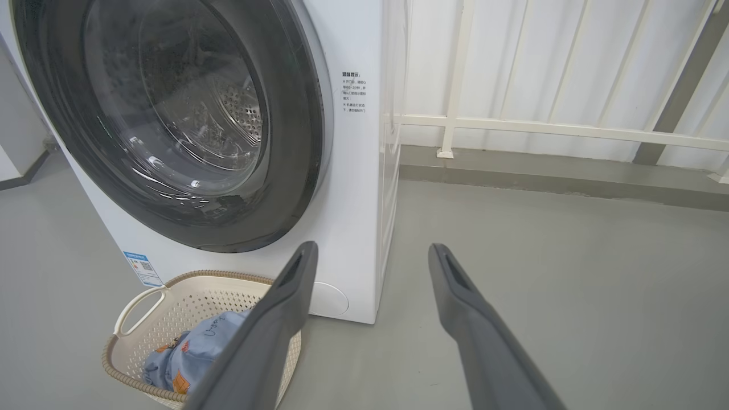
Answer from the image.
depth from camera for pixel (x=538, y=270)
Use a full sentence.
Along the camera's viewing axis, pixel (x=538, y=270) is 71.5 centimetres out.
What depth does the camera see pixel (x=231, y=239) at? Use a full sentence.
Pixel (x=231, y=239) lies at roughly 45.4 centimetres from the camera.
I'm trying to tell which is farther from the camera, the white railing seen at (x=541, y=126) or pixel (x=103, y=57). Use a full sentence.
Of the white railing seen at (x=541, y=126) and pixel (x=103, y=57), the more distant from the viewpoint is the white railing seen at (x=541, y=126).
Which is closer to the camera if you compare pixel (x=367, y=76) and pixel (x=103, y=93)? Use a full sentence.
Comparing how far pixel (x=367, y=76) and pixel (x=103, y=93) are from the camera, the nearer is pixel (x=367, y=76).
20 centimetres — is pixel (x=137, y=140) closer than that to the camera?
no
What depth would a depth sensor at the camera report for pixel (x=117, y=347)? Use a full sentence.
The distance between the lens and pixel (x=117, y=347) is 42.2 centimetres.
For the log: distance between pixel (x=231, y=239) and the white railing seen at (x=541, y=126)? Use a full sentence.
Measured point to point, pixel (x=231, y=239) and the white railing seen at (x=541, y=126) are 109.4 centimetres apart.
